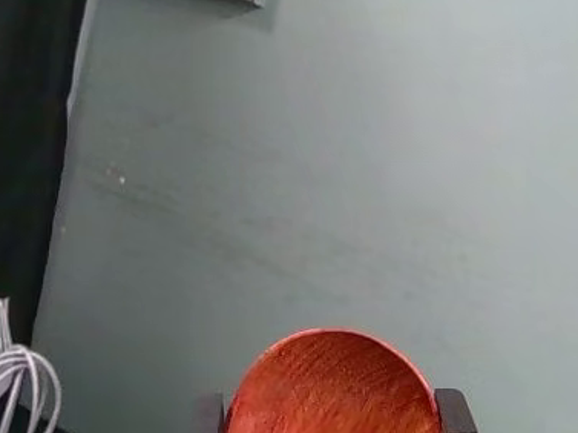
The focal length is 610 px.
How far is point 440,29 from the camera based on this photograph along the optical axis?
0.705 meters

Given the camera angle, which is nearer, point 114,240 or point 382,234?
point 382,234

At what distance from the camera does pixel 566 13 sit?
2.147 ft

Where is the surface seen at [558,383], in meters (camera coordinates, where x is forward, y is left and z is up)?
(0.707, -0.314, -0.193)

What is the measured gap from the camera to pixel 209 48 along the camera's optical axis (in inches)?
32.33

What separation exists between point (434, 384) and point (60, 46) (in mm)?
693

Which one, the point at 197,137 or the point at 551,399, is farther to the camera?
the point at 197,137

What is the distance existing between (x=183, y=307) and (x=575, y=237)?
52.9 cm

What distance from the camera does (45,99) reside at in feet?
2.871

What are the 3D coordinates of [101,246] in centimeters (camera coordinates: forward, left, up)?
(92.5, 28.6, -4.5)

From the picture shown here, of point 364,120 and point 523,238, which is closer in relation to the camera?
point 523,238

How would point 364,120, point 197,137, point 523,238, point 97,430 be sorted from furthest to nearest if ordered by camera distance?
point 97,430
point 197,137
point 364,120
point 523,238

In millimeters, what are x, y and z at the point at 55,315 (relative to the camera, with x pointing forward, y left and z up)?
(972, 374, -159)

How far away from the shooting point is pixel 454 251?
0.733 meters

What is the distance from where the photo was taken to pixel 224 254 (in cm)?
84.8

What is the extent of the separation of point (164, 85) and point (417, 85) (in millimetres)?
358

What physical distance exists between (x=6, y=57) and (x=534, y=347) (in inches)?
31.13

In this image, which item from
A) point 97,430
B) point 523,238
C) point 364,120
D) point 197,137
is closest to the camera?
point 523,238

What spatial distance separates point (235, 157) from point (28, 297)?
1.347 feet

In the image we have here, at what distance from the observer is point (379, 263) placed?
76.9 centimetres

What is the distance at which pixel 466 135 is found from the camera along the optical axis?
711 mm

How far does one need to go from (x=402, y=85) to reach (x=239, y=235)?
29.7 cm

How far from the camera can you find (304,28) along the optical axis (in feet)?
2.518
